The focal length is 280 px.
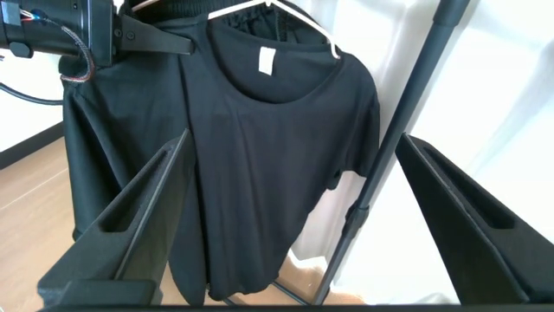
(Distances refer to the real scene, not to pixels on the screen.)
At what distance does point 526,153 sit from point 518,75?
0.136 m

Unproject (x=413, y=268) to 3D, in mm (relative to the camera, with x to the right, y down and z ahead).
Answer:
(420, 335, 836)

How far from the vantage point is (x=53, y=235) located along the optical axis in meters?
1.134

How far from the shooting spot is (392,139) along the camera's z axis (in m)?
0.312

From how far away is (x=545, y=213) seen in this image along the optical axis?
1.530 feet

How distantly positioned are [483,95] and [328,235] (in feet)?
2.462

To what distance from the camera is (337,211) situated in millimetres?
914

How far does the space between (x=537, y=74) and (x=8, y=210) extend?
5.782 ft

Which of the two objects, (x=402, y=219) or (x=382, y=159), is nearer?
(x=382, y=159)

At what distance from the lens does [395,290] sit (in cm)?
100.6

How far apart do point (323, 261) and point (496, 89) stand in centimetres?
97.3

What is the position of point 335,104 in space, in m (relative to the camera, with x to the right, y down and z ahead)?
(0.091, -0.080, 0.417)

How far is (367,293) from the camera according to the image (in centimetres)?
112.6

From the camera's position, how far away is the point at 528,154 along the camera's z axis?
1.394ft

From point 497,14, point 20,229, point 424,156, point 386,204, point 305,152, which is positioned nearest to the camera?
point 424,156

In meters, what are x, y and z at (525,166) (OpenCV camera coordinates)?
(0.403, 0.014, 0.439)

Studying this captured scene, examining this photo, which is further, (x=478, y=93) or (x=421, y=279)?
(x=421, y=279)

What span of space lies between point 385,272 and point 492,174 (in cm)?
58.3

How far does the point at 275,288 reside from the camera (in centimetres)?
114.0

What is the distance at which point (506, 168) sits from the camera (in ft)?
1.514

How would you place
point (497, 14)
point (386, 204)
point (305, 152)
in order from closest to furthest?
point (497, 14) → point (305, 152) → point (386, 204)

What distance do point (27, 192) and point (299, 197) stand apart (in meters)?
1.404

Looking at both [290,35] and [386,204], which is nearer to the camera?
[290,35]
